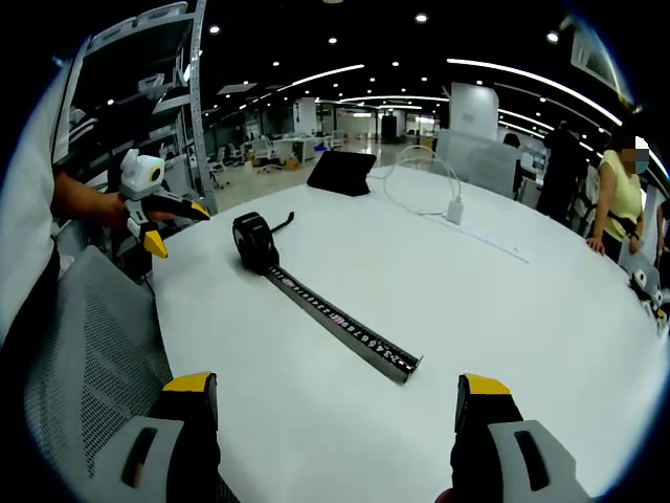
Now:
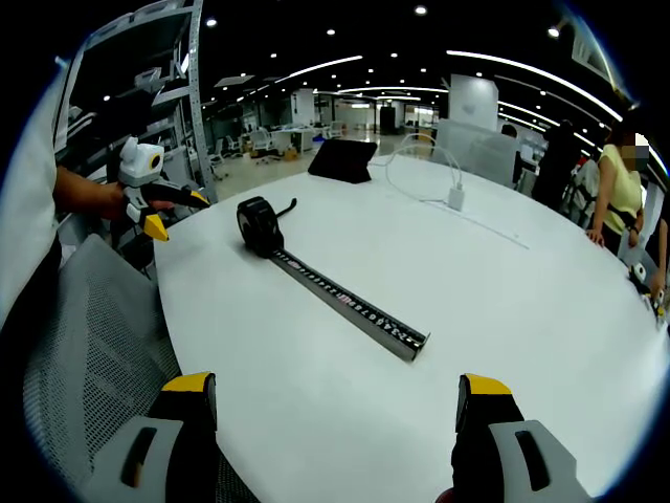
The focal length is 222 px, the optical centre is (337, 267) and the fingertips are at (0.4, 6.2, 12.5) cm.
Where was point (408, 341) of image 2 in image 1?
[400, 363]
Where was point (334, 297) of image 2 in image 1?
[327, 317]
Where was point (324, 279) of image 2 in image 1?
[317, 298]
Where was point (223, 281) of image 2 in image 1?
[219, 296]
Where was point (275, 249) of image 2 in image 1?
[270, 266]
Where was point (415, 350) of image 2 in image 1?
[406, 373]
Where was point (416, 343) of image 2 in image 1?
[408, 365]
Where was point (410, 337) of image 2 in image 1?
[402, 359]
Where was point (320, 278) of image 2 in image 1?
[314, 297]
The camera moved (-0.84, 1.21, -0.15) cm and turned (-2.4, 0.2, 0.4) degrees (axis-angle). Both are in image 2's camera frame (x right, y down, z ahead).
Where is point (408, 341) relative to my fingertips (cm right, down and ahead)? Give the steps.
Same point in image 1: (400, 363)
Lens distortion: too large to triangulate
Depth by eye ≈ 19.7 cm
Right of the camera ≈ 6.9 cm
Down from the camera ≈ 7.0 cm
From the fingertips = (right, down, depth) − fingertips = (6.9, 7.0, 19.7) − (0.4, 6.2, 12.5) = (6.5, 0.8, 7.2) cm
Between the fingers? no
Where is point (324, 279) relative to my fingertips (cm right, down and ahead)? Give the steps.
Same point in image 1: (317, 298)
Lens distortion: small
With the camera's turn undone = (317, 298) rotated by (2.4, -0.2, -0.4) degrees = (317, 289)
Disparity in y = 289 − 279 = 10 px
Pixels from centre = 289 − 267 = 22 px
Depth = (focal length × move down − pixels from centre × move ahead) ÷ disparity = (222 × 1.21 − 22 × (-0.15)) ÷ 10 = (268.62 − (-3.3)) ÷ 10 = 271.92 ÷ 10 = 27.2 cm
Right of the camera = (x − centre x) × depth ÷ focal length = (324 − 337) × 27.2 ÷ 222 = -1.6 cm
Down from the camera = (y − centre y) × depth ÷ focal length = (279 − 267) × 27.2 ÷ 222 = 1.5 cm
From the fingertips = (right, down, depth) − fingertips = (-1.6, 1.5, 27.2) − (0.4, 6.2, 12.5) = (-2.0, -4.7, 14.7) cm
Between the fingers? no
